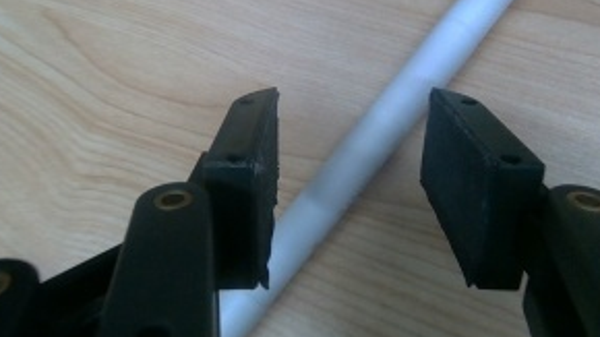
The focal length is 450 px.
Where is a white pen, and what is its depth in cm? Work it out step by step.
Position in the image: (408, 92)
Opposite edges: (346, 134), (383, 164)
Apparent size = √((383 - 346)² + (164 - 134)²) = 48 px
Actual size ≈ 1.3 cm
Distance from the camera = focal length × actual size / apparent size = 450 × 1.3 / 48 = 12.2 cm
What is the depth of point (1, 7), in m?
0.177
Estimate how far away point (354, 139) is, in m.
0.120
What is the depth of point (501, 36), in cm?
13.1
